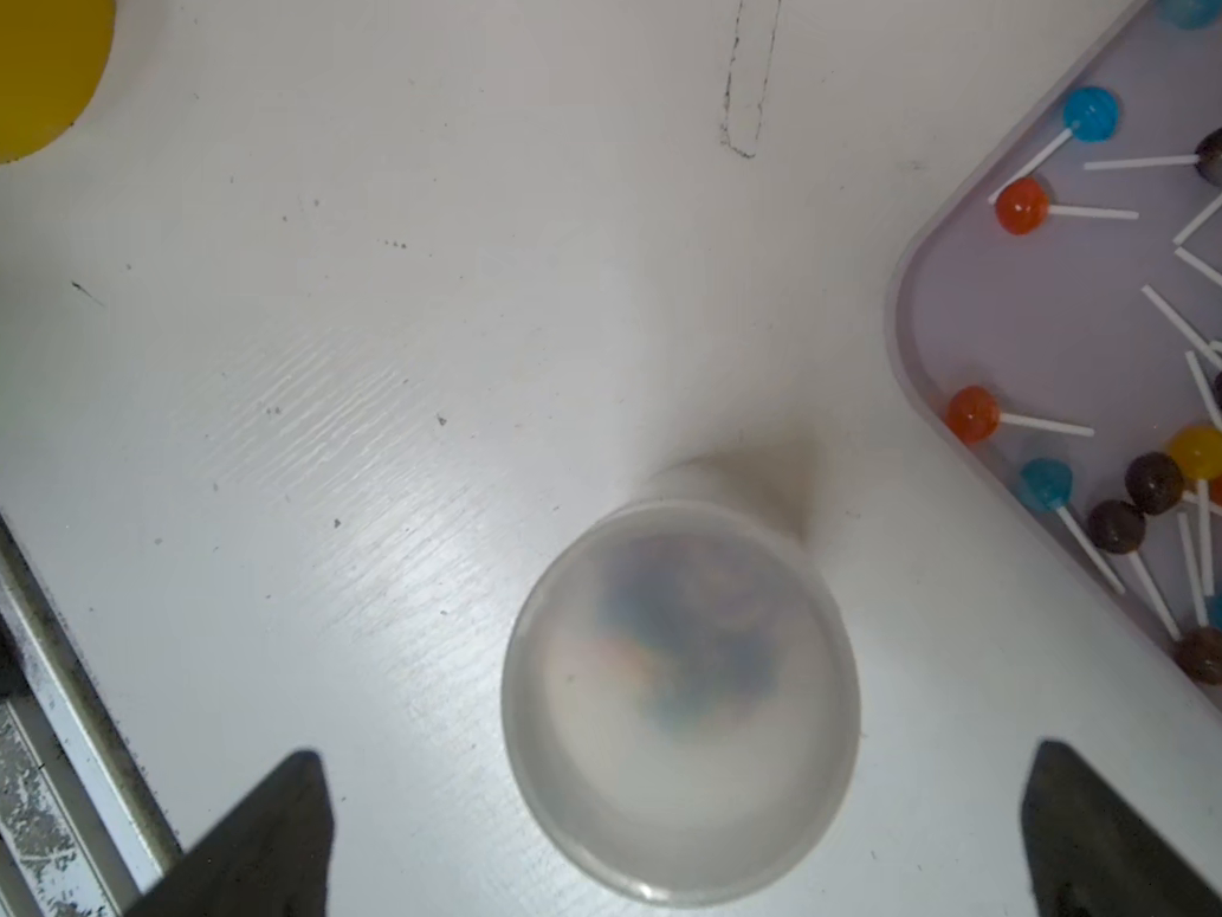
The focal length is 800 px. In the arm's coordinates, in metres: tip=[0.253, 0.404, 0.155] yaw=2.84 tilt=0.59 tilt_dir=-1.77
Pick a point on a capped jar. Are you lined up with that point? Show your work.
Capped jar: pixel (681, 761)
Where the gripper would land: (671, 732)
Gap right in the image ≈ 0.001 m
Gap up in the image ≈ -0.004 m
Image right, in the arm's axes = (cos(yaw), sin(yaw)) = (cos(2.84), sin(2.84)) = (-0.955, 0.297)
Image up, in the arm's axes = (-sin(yaw), cos(yaw)) = (-0.297, -0.955)
Move = gap right × image right + gap up × image up = 0.001 × (-0.955, 0.297) + (-0.004) × (-0.297, -0.955) = (0.000, 0.004) m
Goal = tip + move = (0.253, 0.404) + (0.000, 0.004) = (0.253, 0.408) m
Length of the move = √(0.000² + 0.004²) = 0.004 m
Lined up (within 0.02 m)? 0.004 < 0.02, so yes
